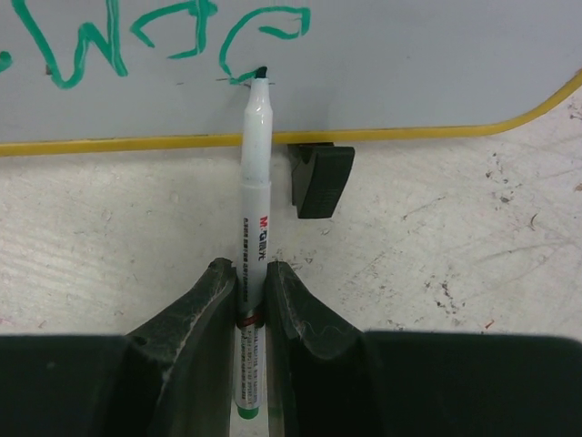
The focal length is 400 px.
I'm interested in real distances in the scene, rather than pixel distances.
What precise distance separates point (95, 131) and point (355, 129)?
0.273 feet

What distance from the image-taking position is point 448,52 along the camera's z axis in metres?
0.11

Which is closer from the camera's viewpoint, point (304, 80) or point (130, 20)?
point (130, 20)

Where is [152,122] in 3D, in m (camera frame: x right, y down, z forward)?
(-0.041, -0.029, 0.114)

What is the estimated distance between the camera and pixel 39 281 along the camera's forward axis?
0.14m

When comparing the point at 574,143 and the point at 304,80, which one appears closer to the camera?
the point at 304,80

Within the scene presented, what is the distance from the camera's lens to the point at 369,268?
0.561ft

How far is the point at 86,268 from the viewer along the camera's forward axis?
0.462 feet

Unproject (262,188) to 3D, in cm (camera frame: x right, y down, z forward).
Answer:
(-0.9, -0.9, 11.4)

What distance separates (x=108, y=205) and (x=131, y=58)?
2.60 inches

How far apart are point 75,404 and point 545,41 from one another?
0.14 metres

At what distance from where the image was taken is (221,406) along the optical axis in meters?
0.08

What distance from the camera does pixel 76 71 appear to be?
9.2 centimetres

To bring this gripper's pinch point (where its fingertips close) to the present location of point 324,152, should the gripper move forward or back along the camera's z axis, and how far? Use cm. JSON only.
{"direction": "back", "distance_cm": 2.5}

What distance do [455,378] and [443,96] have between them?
4.56 inches

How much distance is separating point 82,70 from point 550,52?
0.13 metres

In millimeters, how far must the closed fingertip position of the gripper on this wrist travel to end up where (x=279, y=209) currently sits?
26

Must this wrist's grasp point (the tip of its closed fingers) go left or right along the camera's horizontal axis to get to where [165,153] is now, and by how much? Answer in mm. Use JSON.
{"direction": "left", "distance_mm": 32}

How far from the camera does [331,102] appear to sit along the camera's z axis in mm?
121

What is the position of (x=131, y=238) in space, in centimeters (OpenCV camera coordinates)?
(-6.0, 0.7, 14.4)

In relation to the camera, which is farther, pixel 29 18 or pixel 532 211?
pixel 532 211

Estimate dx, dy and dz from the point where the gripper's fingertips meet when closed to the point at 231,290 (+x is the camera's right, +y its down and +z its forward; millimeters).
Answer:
(-1, 2, -41)

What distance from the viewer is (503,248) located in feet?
0.61

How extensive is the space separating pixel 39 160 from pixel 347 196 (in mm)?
118

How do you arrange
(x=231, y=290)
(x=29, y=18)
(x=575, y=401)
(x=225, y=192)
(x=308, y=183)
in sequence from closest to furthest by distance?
1. (x=575, y=401)
2. (x=29, y=18)
3. (x=231, y=290)
4. (x=308, y=183)
5. (x=225, y=192)

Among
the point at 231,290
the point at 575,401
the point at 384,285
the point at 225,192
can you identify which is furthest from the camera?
the point at 384,285

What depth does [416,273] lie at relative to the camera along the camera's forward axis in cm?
17.7
